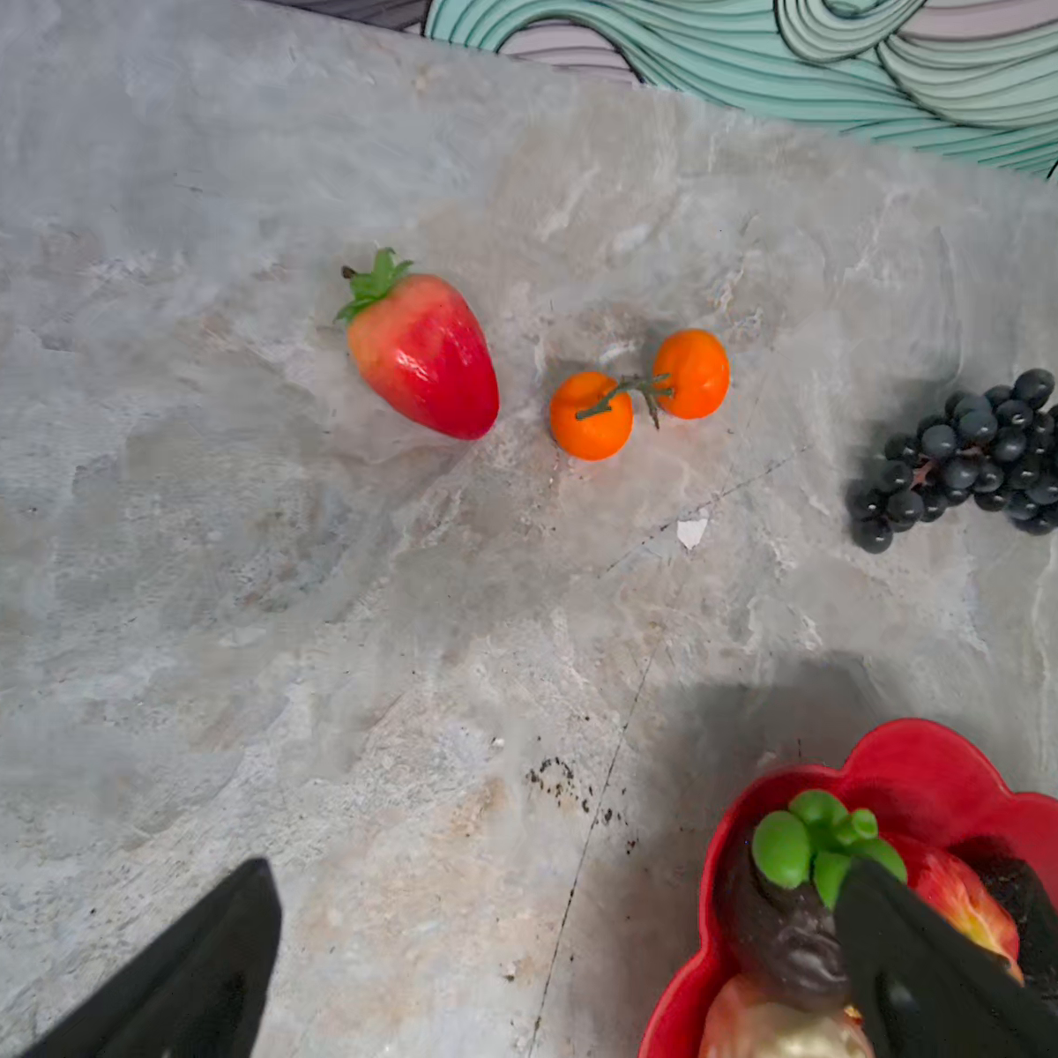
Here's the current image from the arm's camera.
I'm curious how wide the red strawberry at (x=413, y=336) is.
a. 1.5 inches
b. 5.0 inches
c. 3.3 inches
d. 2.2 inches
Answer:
d. 2.2 inches
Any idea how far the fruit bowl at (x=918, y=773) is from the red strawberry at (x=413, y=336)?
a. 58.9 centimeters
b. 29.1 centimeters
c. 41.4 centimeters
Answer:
b. 29.1 centimeters
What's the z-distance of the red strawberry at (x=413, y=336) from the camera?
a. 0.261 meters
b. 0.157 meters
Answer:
a. 0.261 meters
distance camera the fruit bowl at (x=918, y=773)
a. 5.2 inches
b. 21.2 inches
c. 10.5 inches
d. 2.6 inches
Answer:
c. 10.5 inches
